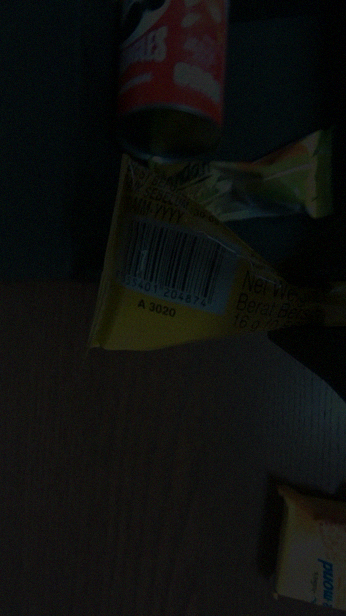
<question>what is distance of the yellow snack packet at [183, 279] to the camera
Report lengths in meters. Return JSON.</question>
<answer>{"value_m": 0.080}</answer>
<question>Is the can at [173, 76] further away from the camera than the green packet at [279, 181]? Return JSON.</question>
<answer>{"value": false}</answer>
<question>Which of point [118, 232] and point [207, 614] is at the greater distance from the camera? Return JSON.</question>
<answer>{"value": "point [207, 614]"}</answer>
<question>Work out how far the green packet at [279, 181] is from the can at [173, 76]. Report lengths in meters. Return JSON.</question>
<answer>{"value_m": 0.085}</answer>
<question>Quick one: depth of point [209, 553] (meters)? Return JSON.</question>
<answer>{"value_m": 0.227}</answer>
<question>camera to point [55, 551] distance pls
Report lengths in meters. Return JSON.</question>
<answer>{"value_m": 0.245}</answer>
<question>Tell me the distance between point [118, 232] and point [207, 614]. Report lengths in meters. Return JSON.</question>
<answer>{"value_m": 0.289}</answer>
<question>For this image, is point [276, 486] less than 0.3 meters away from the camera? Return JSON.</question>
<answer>{"value": true}</answer>
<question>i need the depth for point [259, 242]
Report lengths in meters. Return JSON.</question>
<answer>{"value_m": 0.221}</answer>
